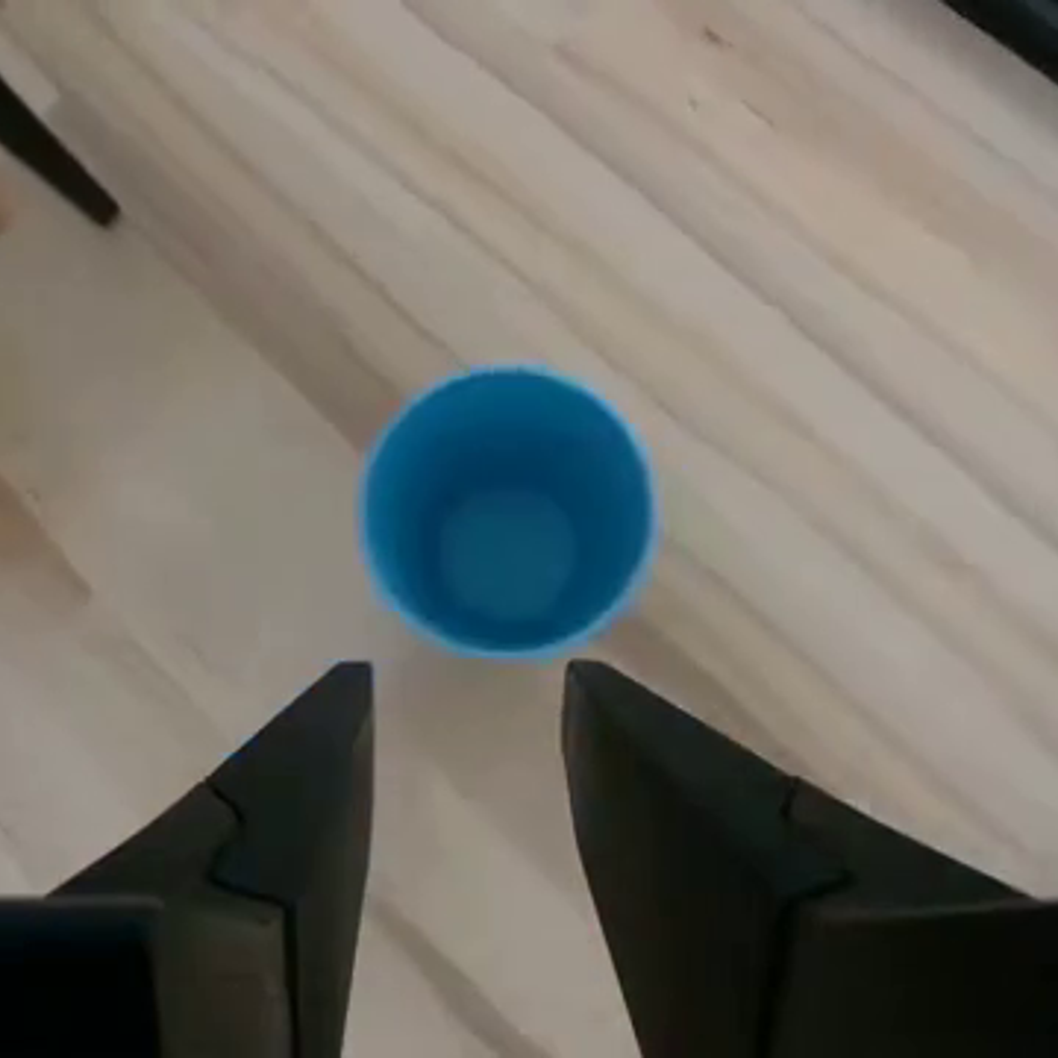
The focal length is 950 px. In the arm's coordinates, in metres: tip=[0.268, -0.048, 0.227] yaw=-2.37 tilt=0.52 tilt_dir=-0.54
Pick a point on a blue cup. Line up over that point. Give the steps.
Blue cup: at (504, 551)
Spot straight below the gripper: (518, 681)
Gap right in the image: about -0.006 m
Gap up in the image: about 0.047 m
Image right, in the arm's axes = (cos(yaw), sin(yaw)) = (cos(-2.37), sin(-2.37)) = (-0.717, -0.697)
Image up, in the arm's axes = (-sin(yaw), cos(yaw)) = (0.697, -0.717)
Move = gap right * image right + gap up * image up = -0.006 * (-0.717, -0.697) + 0.047 * (0.697, -0.717) = (0.037, -0.030) m
New position = tip + move = (0.268, -0.048) + (0.037, -0.030) = (0.305, -0.078) m
Length of the move = sqrt(0.037^2 + (-0.030)^2) = 0.048 m
Lined up already (within 0.02 m)? 0.048 >= 0.02, so no
